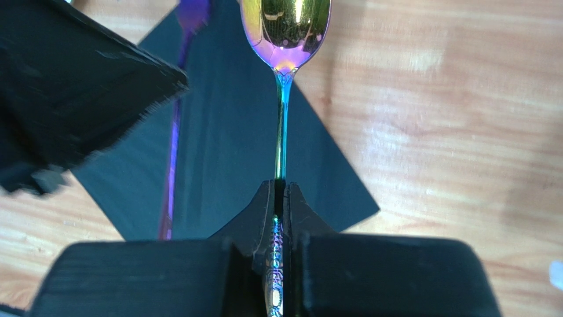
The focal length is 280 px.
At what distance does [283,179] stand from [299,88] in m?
0.081

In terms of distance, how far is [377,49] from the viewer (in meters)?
0.178

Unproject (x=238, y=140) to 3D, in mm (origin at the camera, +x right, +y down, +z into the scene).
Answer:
(-29, -13, 210)

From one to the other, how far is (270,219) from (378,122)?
122 mm

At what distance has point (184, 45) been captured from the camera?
0.201 metres

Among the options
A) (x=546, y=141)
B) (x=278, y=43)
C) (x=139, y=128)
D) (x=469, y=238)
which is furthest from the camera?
(x=139, y=128)

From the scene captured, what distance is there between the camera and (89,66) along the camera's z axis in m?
0.124

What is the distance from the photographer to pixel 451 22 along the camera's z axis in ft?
0.550

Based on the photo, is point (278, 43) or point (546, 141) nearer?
point (278, 43)

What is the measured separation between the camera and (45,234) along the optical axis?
0.271 meters

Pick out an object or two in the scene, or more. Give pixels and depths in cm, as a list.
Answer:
- fork (173, 145): 22.1 cm
- spoon (285, 26): 12.9 cm
- black paper napkin (225, 152): 21.5 cm

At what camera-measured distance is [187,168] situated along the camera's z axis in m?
0.224

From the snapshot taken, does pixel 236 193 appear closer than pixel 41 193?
No

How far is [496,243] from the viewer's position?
0.193 metres

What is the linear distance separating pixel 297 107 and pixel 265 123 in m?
0.025

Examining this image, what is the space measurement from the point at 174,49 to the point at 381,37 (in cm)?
14.2

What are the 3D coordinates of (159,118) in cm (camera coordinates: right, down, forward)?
(-9.1, -3.0, 21.8)

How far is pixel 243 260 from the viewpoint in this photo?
43 mm
